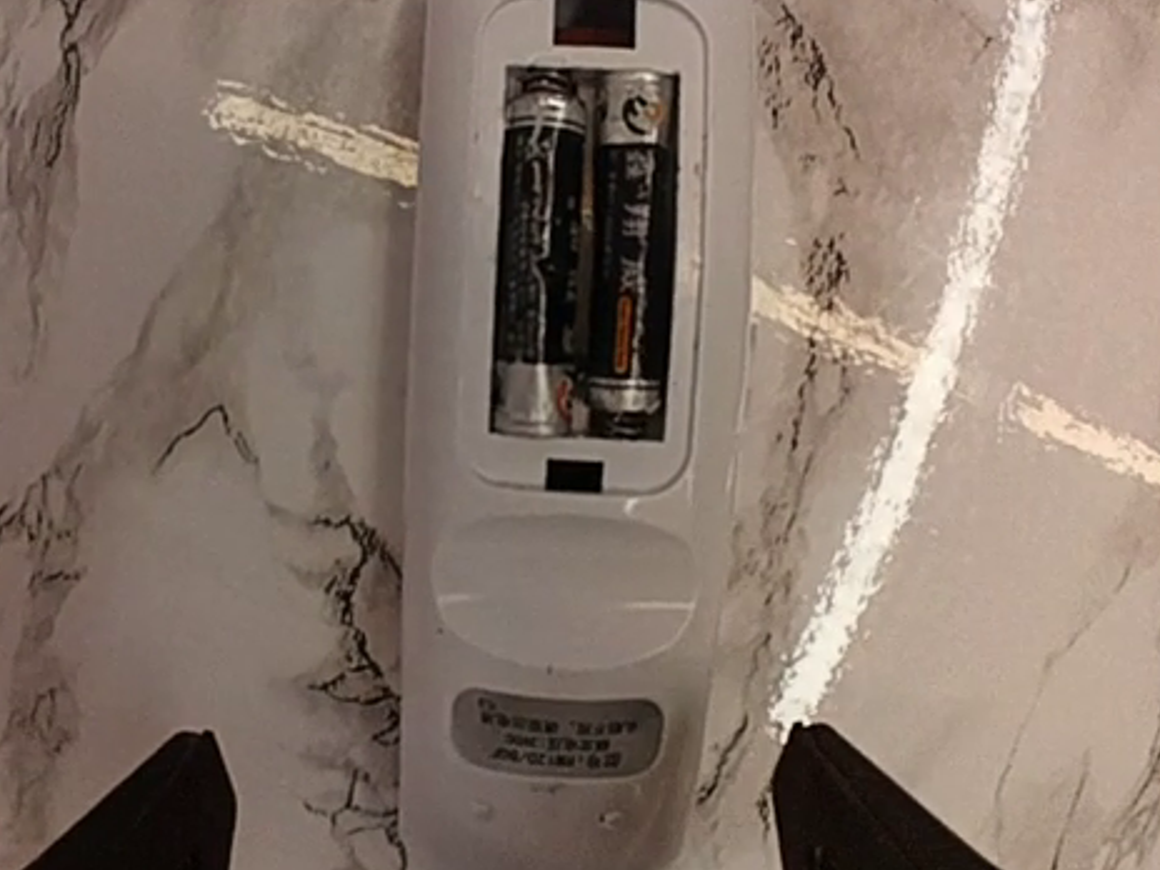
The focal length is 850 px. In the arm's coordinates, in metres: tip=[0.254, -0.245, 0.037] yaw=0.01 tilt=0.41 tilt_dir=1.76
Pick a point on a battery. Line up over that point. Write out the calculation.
Battery: at (546, 113)
Going straight down, the gripper lands at: (507, 744)
Gap right in the picture ≈ 0.006 m
Gap up in the picture ≈ 0.081 m
Picture right, in the arm's axes = (cos(yaw), sin(yaw)) = (cos(0.01), sin(0.01)) = (1.000, 0.010)
Picture up, in the arm's axes = (-sin(yaw), cos(yaw)) = (-0.010, 1.000)
Move = gap right × picture right + gap up × picture up = 0.006 × (1.000, 0.010) + 0.081 × (-0.010, 1.000) = (0.005, 0.081) m
Target = tip + move = (0.254, -0.245) + (0.005, 0.081) = (0.259, -0.164) m
Distance to move = √(0.005² + 0.081²) = 0.081 m
Lined up already (within 0.02 m)? 0.081 ≥ 0.02, so no
